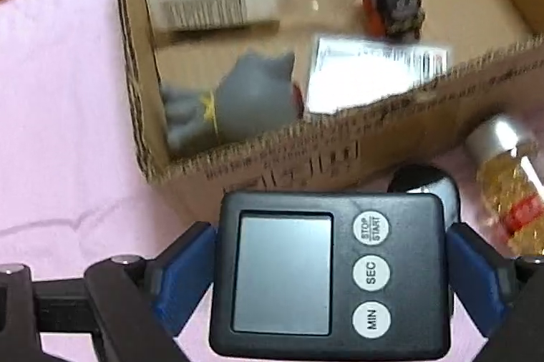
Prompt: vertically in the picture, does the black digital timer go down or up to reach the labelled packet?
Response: up

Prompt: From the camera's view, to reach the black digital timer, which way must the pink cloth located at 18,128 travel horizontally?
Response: right

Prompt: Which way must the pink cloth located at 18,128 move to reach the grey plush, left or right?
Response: right

